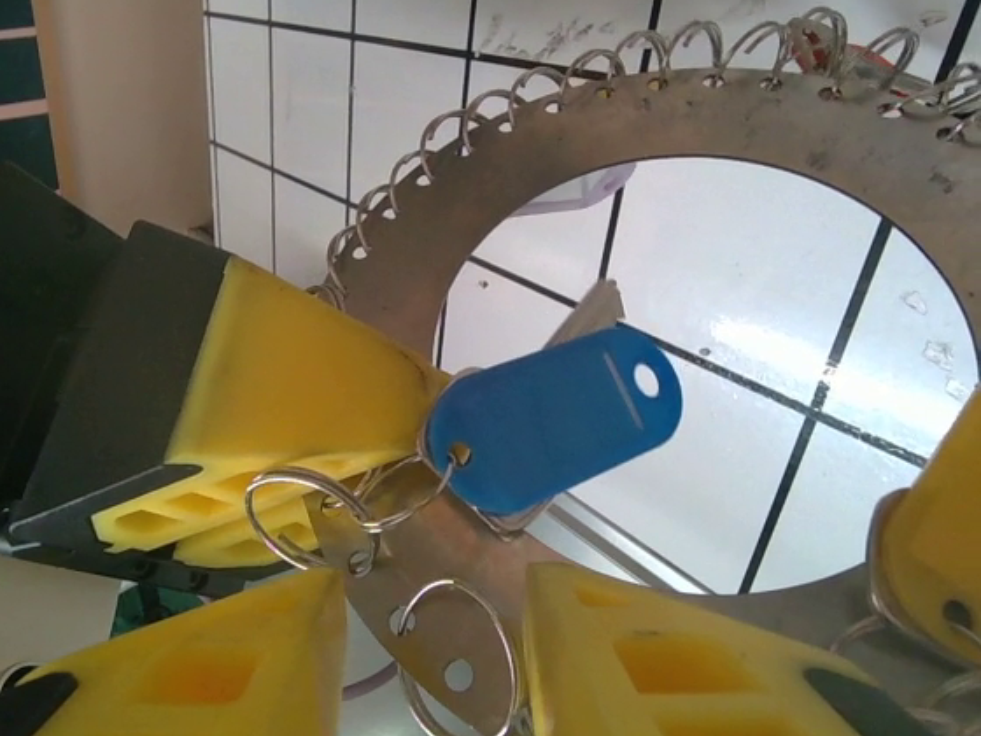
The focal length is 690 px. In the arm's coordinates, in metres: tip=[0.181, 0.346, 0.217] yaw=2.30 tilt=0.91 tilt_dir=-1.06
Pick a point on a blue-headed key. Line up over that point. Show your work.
Blue-headed key: pixel (531, 424)
Where the gripper would land: (942, 326)
Offset right in the image ≈ -0.007 m
Offset up in the image ≈ 0.017 m (measured in the arm's xy plane; from this camera angle, the point appears below the landing spot)
Image right, in the arm's axes = (cos(yaw), sin(yaw)) = (cos(2.30), sin(2.30)) = (-0.666, 0.746)
Image up, in the arm's axes = (-sin(yaw), cos(yaw)) = (-0.746, -0.666)
Move = offset right * image right + offset up * image up = -0.007 * (-0.666, 0.746) + 0.017 * (-0.746, -0.666) = (-0.008, -0.017) m
New position = tip + move = (0.181, 0.346) + (-0.008, -0.017) = (0.173, 0.329) m
Distance to move = sqrt((-0.008)^2 + (-0.017)^2) = 0.019 m
Already lined up (within 0.02 m)? 0.019 < 0.02, so yes
